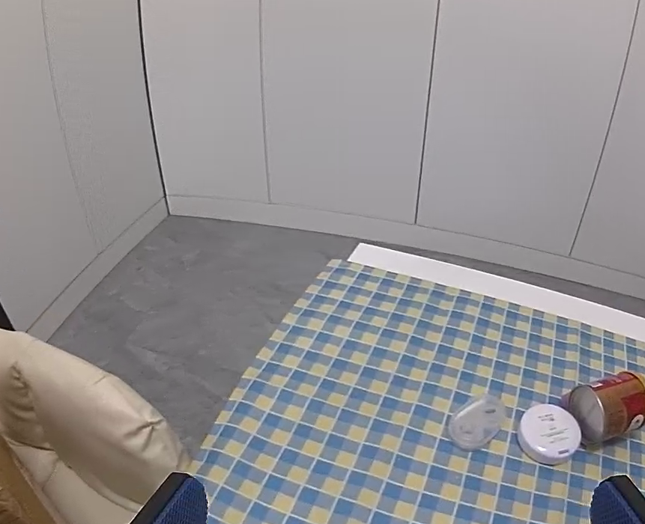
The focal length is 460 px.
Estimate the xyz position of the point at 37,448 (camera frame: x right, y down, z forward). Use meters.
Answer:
(-0.316, 0.177, 0.396)

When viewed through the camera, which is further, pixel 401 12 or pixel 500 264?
pixel 500 264

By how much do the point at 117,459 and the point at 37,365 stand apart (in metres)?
0.113

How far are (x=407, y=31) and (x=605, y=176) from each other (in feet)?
2.101

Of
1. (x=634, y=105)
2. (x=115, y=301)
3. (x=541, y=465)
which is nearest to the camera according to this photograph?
(x=541, y=465)

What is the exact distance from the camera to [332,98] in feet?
4.025

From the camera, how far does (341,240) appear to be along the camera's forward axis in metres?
1.463

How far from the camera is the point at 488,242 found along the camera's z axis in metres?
1.304

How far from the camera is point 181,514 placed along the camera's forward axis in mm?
94

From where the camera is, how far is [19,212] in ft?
3.321

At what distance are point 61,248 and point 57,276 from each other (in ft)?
0.266

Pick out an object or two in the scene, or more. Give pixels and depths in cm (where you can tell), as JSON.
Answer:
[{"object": "white round lid", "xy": [548, 434], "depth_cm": 33.0}, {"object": "clear plastic lid", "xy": [477, 423]}, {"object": "cream armchair", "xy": [64, 412], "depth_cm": 33.3}]

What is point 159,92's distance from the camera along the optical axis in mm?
1390

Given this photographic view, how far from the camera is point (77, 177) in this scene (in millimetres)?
1202

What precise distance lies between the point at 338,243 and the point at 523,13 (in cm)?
86.8

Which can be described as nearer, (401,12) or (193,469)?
(193,469)

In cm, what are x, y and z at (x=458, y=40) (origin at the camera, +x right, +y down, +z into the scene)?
(30.9, -56.7, 101.8)

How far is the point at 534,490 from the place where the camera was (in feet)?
1.000
